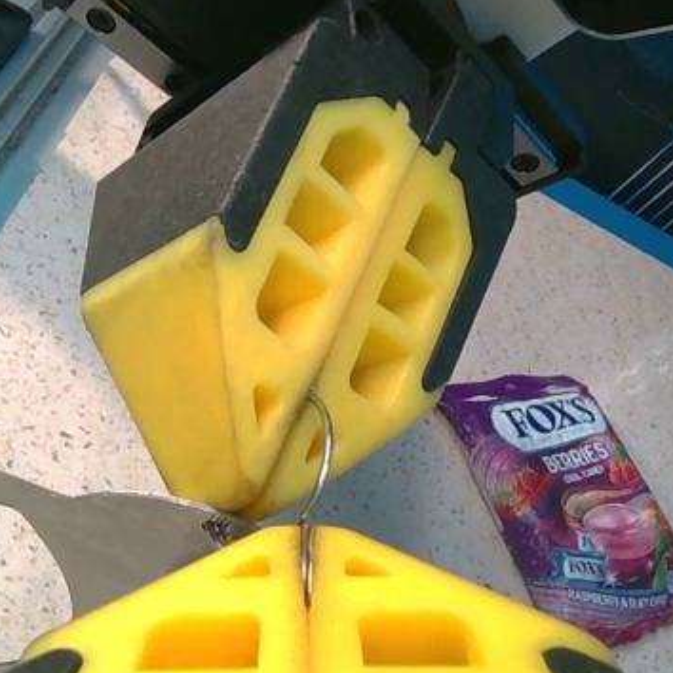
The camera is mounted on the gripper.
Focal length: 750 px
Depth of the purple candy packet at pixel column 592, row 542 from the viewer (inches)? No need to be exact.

Around 16 inches.

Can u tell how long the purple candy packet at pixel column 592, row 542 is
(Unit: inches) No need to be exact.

Around 6 inches.

